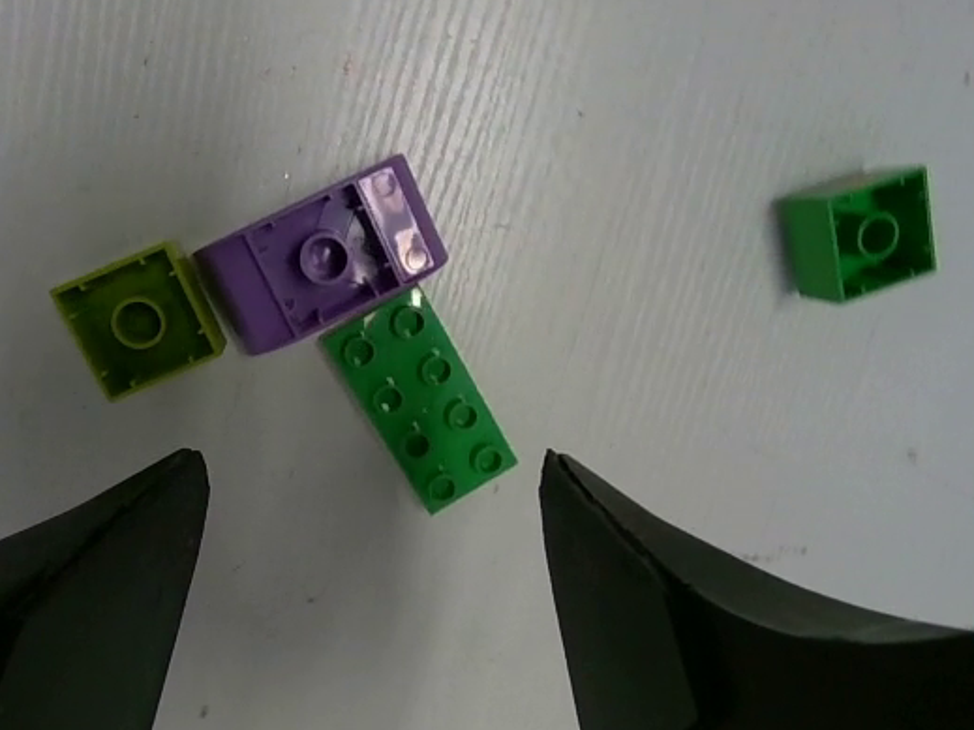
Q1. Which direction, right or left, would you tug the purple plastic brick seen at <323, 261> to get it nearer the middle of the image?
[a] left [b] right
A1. b

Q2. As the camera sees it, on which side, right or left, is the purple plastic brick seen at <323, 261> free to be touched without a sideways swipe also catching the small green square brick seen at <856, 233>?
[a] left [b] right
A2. a

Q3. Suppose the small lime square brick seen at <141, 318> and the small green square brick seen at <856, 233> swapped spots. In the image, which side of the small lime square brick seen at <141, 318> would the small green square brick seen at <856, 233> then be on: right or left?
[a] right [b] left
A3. b

